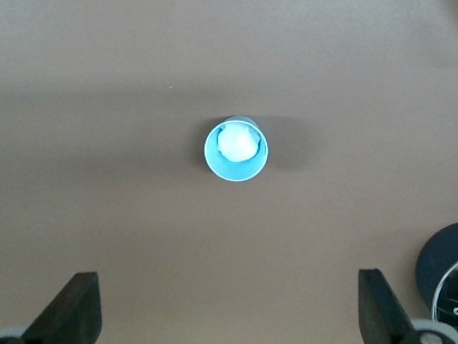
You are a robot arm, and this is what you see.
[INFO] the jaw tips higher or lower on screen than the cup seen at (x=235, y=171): Lower.
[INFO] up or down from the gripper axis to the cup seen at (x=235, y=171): Down.
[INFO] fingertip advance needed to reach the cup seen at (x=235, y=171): 40.3 cm.
